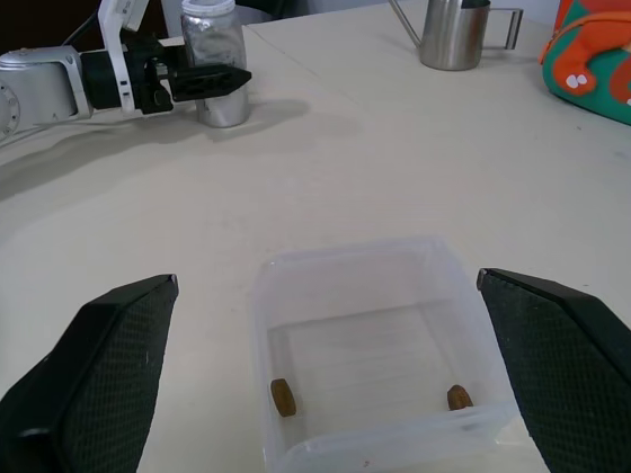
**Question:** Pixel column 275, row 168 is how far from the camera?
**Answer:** About 0.391 m.

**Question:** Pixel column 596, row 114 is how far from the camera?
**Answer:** About 0.471 m.

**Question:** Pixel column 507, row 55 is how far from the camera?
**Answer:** About 0.601 m.

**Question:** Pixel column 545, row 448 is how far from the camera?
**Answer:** About 0.078 m.

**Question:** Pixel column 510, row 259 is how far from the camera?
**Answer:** About 0.299 m.

